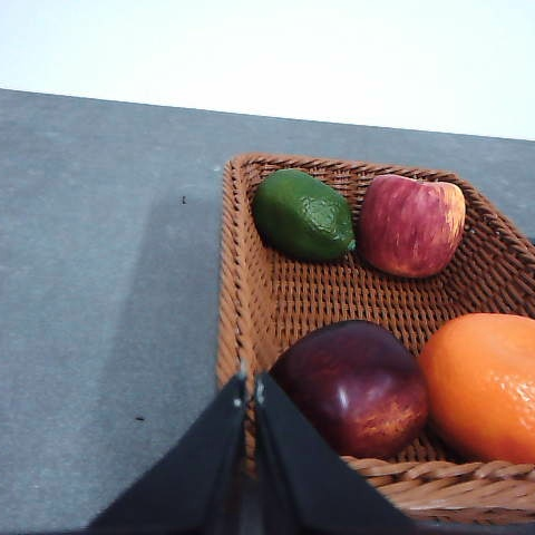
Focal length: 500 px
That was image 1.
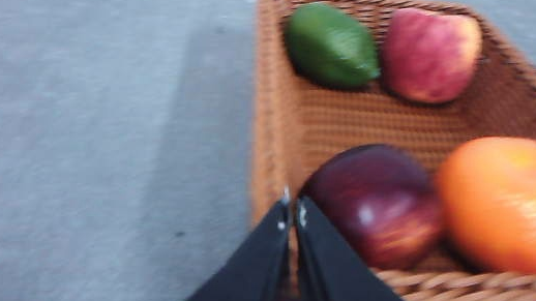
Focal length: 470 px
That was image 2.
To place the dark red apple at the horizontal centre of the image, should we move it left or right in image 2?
Left.
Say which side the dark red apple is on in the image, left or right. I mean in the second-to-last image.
Right.
